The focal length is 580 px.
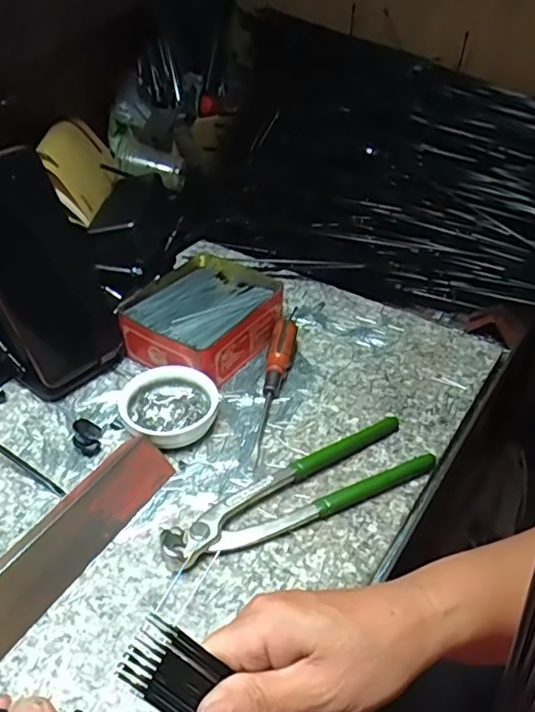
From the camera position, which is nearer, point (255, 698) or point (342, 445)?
point (255, 698)

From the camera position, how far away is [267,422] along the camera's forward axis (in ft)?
1.497

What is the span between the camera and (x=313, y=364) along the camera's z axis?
0.513 m

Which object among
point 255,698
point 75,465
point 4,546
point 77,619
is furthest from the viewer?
point 75,465

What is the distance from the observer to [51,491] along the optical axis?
401mm

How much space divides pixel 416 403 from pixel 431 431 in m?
0.032

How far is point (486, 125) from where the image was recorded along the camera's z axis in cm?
65.2

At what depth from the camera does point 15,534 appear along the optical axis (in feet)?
1.232

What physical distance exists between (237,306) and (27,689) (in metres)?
0.324

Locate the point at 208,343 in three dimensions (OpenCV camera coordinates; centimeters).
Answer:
(-4.9, -1.0, 48.1)

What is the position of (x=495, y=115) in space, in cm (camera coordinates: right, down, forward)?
(25.4, -26.6, 65.9)

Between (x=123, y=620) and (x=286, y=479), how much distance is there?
137mm

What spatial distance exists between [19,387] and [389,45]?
63.2 cm

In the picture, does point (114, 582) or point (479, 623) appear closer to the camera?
point (479, 623)

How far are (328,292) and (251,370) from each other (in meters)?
0.152

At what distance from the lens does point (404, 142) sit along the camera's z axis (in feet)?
2.187

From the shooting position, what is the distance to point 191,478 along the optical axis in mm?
411

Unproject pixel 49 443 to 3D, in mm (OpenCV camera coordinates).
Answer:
(-166, 67, 437)

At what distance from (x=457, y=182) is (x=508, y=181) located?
0.168 feet

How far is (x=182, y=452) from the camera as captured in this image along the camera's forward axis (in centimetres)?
42.8

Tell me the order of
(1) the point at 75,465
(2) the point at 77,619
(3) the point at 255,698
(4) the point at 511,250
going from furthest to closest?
1. (4) the point at 511,250
2. (1) the point at 75,465
3. (2) the point at 77,619
4. (3) the point at 255,698

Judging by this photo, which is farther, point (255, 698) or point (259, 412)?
point (259, 412)

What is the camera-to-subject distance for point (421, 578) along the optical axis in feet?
0.946
